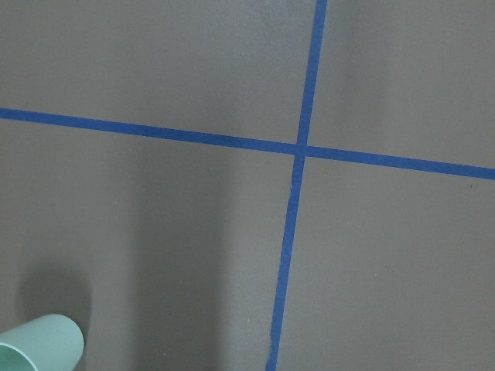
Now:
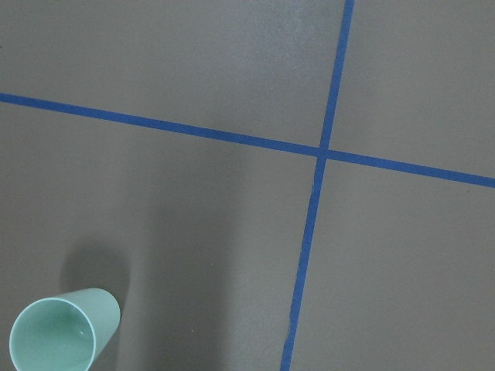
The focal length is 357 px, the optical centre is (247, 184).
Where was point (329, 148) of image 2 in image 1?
[308, 144]
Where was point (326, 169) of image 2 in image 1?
[305, 168]
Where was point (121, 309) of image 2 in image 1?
[85, 335]
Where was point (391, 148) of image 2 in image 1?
[379, 140]
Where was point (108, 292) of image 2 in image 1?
[69, 318]
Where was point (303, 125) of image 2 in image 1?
[276, 119]
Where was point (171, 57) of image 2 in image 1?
[119, 47]
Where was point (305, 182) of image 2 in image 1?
[282, 185]
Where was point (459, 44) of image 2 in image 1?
[457, 12]
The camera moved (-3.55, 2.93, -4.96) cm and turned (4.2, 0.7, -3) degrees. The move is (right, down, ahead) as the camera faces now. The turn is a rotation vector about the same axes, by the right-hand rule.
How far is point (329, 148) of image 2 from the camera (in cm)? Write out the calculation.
Match in image 1: (308, 144)
Lens distortion: small
Without the rotation = (308, 144) rotated by (-4.2, -0.7, 3) degrees = (305, 173)
Shift in y = 173 - 148 = 25 px
Pixels from centre = 173 - 184 = -11 px
Depth = (focal length * move down - pixels from centre * move ahead) / shift = (357 * 2.93 - (-11) * (-4.96)) / 25 = (1046.01 - 54.56) / 25 = 991.45 / 25 = 39.7 cm
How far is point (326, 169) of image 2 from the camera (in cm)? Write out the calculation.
Match in image 1: (305, 168)
Lens distortion: small
Without the rotation = (305, 168) rotated by (-4.2, -0.7, 3) degrees = (301, 197)
Shift in y = 197 - 169 = 28 px
Pixels from centre = 197 - 184 = 13 px
Depth = (focal length * move down - pixels from centre * move ahead) / shift = (357 * 2.93 - 13 * (-4.96)) / 28 = (1046.01 - (-64.48)) / 28 = 1110.49 / 28 = 39.7 cm
